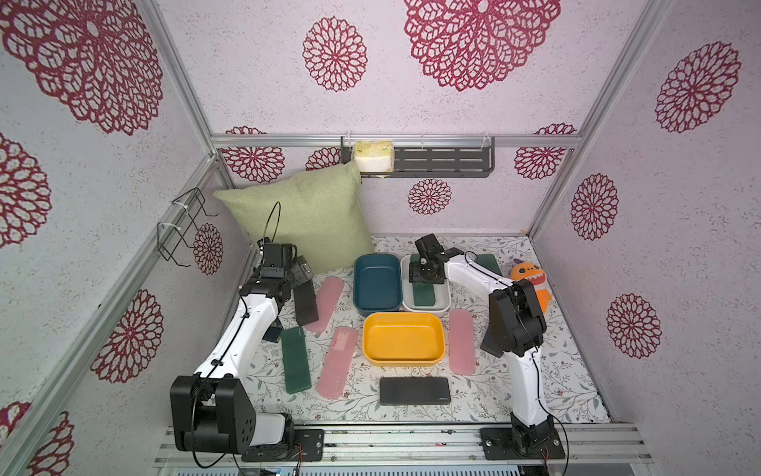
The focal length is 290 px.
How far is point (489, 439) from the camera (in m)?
0.76
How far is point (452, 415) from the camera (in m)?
0.81
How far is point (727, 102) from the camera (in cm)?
57.6
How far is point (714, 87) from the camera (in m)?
0.60
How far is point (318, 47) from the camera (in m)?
0.77
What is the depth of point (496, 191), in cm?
113.6
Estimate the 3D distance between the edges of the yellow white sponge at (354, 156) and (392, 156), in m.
0.12
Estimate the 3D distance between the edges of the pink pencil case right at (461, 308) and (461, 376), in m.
0.22
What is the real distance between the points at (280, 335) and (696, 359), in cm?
105.2
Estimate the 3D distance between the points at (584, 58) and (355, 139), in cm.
66.4
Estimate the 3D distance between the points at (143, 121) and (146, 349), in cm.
54.4
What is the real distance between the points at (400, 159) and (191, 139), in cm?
63.7
